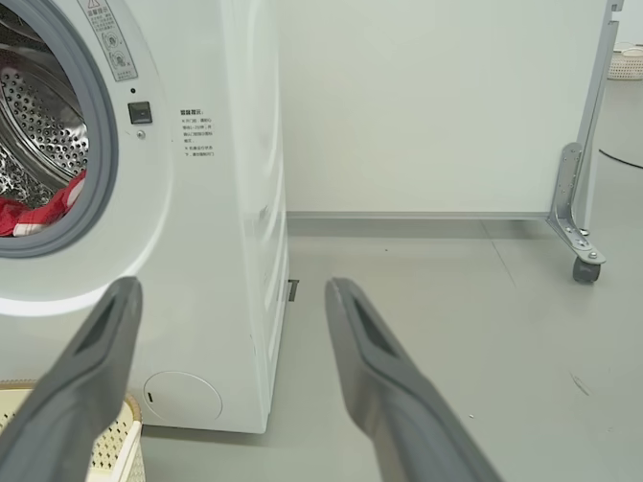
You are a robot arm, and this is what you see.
[request] What distance is the point at (x=140, y=259) from the camera at?
[reply] 486 millimetres
[request] How far does the point at (x=403, y=279) lie from the point of view of this shot?
[reply] 993 millimetres
[request] Looking at this photo, what's the depth of the point at (x=314, y=135)?
[reply] 998 millimetres
[request] What's the front-to-back distance from the point at (x=572, y=431) to the point at (x=407, y=96), relative to the camera?
[reply] 283 millimetres
[request] Tell me the distance from the camera to the point at (x=613, y=224).
[reply] 1187 millimetres
[request] What's the distance to the point at (x=249, y=19) from the camera position?
[reply] 484 millimetres
[request] Find the distance between the point at (x=403, y=279) and the point at (x=572, y=431).
[reply] 392 millimetres
